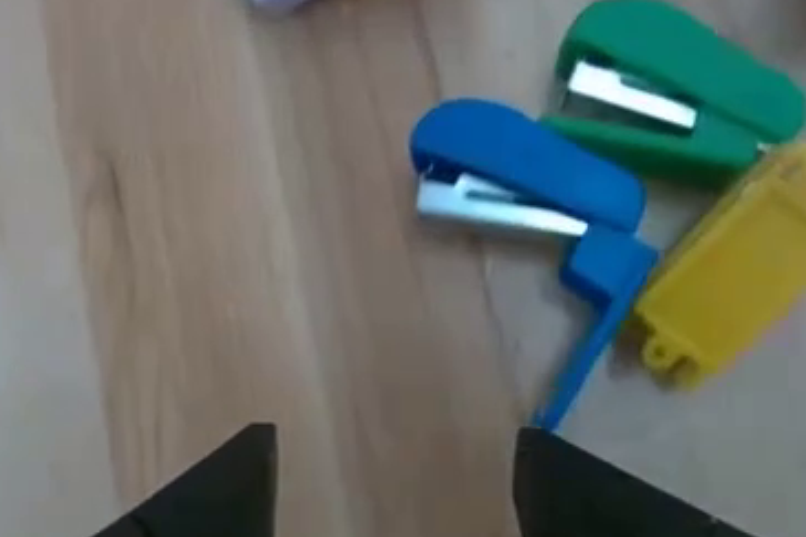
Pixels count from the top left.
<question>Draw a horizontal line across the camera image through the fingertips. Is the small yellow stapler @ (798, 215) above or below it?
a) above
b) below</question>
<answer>a) above</answer>
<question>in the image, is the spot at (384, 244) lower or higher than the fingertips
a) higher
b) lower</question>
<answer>a) higher</answer>
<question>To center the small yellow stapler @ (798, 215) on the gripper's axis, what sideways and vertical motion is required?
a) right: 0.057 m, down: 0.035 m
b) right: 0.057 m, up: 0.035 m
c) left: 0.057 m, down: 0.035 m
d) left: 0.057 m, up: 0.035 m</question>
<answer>b) right: 0.057 m, up: 0.035 m</answer>
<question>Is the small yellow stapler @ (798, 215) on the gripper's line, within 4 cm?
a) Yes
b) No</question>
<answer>b) No</answer>
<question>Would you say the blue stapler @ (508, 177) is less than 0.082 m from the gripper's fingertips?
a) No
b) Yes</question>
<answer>b) Yes</answer>
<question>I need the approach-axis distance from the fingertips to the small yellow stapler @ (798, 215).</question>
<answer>0.006 m</answer>
